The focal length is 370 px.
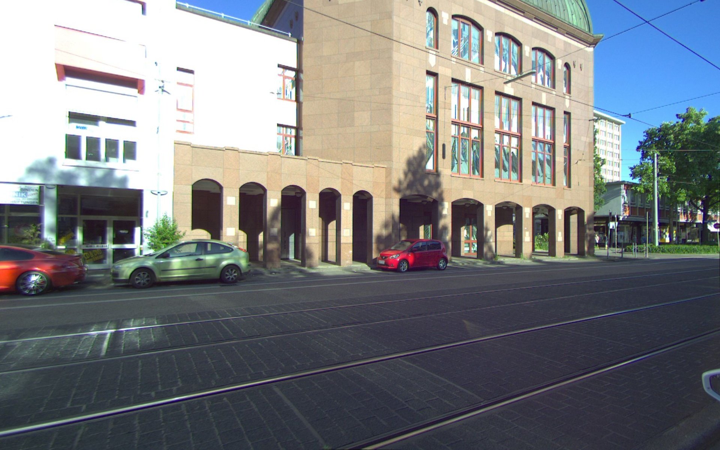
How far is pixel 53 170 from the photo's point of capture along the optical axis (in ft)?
40.4

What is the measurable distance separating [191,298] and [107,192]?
5850 mm

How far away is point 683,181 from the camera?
43678mm

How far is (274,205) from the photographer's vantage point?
16.1 metres

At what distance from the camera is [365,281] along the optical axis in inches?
529

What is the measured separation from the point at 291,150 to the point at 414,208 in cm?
846

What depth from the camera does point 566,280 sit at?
39.9ft

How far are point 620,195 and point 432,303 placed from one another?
4927 centimetres

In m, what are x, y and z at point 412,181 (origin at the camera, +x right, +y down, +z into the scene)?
(2.69, -2.39, 20.05)

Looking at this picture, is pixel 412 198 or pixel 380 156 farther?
pixel 412 198

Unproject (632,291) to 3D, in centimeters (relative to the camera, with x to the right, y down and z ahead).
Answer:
(710, 160, 971)

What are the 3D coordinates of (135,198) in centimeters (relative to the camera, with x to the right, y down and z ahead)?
(-983, -121, 1600)

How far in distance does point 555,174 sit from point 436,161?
37.5 ft

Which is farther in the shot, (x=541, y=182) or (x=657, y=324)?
(x=541, y=182)

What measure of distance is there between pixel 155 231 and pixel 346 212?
8129mm

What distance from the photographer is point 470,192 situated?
22355 millimetres

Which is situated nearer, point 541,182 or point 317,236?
point 317,236

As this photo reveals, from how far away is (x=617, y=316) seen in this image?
6968mm

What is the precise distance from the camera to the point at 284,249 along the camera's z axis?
20965mm

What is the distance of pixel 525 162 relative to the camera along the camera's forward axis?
82.1ft

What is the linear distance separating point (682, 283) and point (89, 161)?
20.9m

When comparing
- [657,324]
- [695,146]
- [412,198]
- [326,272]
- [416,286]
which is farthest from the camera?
[695,146]

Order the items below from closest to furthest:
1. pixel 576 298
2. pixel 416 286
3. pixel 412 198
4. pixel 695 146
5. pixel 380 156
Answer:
pixel 576 298, pixel 416 286, pixel 380 156, pixel 412 198, pixel 695 146
